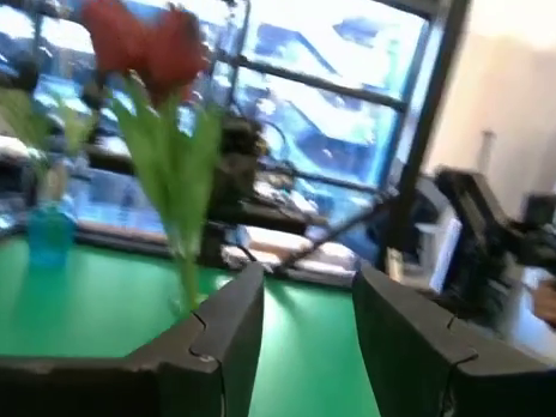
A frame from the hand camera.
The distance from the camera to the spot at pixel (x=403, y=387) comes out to 73 millimeters.
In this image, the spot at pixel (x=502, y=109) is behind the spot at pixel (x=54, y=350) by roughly 2840 millimeters.
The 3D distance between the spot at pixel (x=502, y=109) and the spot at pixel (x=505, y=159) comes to 420 millimeters.
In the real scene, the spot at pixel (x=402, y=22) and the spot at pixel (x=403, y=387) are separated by 3927 millimeters, point to point.
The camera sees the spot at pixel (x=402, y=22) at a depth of 3457 millimeters.
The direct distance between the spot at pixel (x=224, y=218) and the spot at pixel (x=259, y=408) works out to 409 millimeters.
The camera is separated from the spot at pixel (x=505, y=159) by 3326 millimeters.
